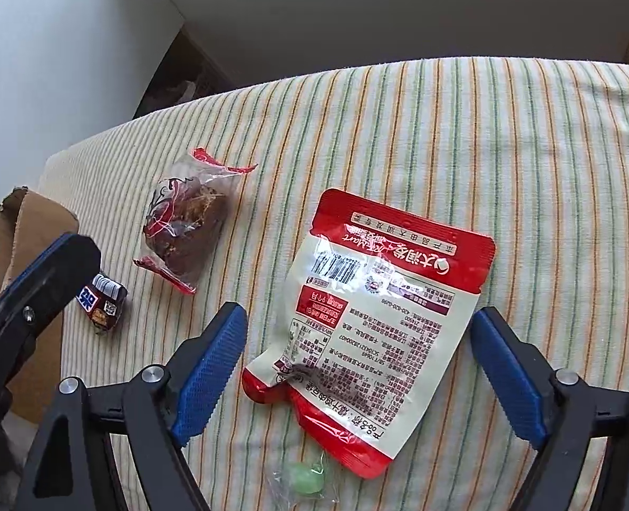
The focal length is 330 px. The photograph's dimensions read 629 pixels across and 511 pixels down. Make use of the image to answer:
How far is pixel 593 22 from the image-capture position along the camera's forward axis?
317mm

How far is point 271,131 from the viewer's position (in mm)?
168

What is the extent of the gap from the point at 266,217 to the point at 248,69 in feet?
2.334

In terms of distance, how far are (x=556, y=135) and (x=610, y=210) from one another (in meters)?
0.042

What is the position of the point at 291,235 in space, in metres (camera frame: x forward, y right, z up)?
(0.149, -0.011, 0.009)

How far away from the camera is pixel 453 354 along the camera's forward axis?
0.340 feet

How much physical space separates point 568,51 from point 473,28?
22.6cm

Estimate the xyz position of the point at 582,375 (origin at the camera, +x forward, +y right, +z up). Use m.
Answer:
(0.087, 0.100, -0.051)

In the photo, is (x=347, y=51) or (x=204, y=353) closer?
(x=204, y=353)

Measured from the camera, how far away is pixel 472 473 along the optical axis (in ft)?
0.313

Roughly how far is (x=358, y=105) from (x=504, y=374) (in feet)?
0.450

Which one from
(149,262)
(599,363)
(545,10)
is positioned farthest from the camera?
(545,10)

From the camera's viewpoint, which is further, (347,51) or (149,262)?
(347,51)

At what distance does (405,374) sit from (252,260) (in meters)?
0.086

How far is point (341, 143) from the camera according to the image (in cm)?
14.9

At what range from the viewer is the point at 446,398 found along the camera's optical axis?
10.8cm

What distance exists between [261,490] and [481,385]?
0.113 m

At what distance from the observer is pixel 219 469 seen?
13.7cm

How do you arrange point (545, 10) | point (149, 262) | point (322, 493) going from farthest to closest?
point (545, 10), point (149, 262), point (322, 493)

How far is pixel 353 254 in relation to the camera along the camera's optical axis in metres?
0.129

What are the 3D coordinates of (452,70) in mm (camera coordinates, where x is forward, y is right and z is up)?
(135, 69, 94)

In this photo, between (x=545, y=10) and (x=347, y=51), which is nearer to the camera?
(x=545, y=10)

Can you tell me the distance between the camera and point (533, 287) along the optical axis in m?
0.103
